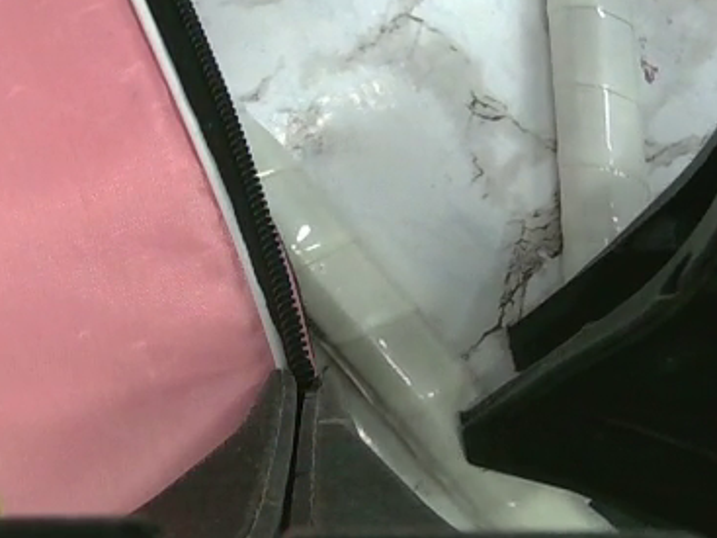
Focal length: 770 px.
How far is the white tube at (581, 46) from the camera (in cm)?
22.0
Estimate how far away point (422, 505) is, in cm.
8.6
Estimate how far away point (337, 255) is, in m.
0.197
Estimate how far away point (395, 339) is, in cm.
19.7
